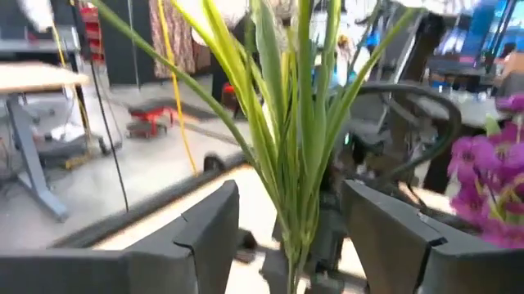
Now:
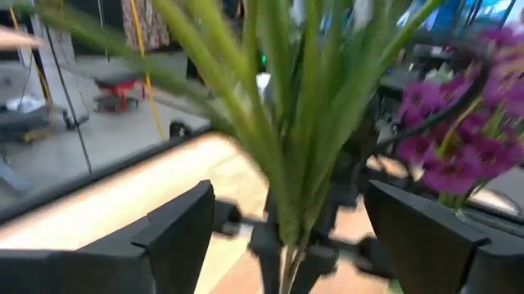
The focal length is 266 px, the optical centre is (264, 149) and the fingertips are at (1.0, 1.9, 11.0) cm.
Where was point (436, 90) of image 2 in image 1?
[490, 150]
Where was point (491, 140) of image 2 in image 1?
out of view
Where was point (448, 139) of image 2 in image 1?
[505, 197]
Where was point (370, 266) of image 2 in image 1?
out of view
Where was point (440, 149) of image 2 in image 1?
[496, 206]
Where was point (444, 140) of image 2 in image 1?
[501, 197]
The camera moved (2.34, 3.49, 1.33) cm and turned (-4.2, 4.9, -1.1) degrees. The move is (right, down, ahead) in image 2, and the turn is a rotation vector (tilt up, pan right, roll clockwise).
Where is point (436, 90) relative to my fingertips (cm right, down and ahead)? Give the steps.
In image 1: (490, 150)
Lens distortion: small
Corrected for the turn = (490, 150) rotated by (4.2, -4.9, 1.1) degrees = (454, 135)
Disparity in y = 135 - 90 = 45 px
Pixels from centre = 135 - 149 = -14 px
Depth = (focal length × move down - pixels from centre × move ahead) / disparity = (266 × 3.49 - (-14) × 1.33) / 45 = (928.34 - (-18.62)) / 45 = 946.96 / 45 = 21.0 cm
Right of the camera ≈ 13.8 cm
Down from the camera ≈ -4.7 cm
Offset = (right, down, depth) - fingertips = (13.8, -4.7, 21.0) - (1.0, 1.9, 11.0) = (12.8, -6.6, 10.0) cm
Would the fingertips close on that exact spot? no
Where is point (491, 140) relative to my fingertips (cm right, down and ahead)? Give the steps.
In image 1: out of view, so can't triangulate
Estimated depth ≈ 19.9 cm
Right of the camera ≈ 17.3 cm
Down from the camera ≈ -0.6 cm
Offset = (right, down, depth) - fingertips = (17.3, -0.6, 19.9) - (1.0, 1.9, 11.0) = (16.3, -2.5, 8.9) cm
Would the fingertips close on that exact spot? no
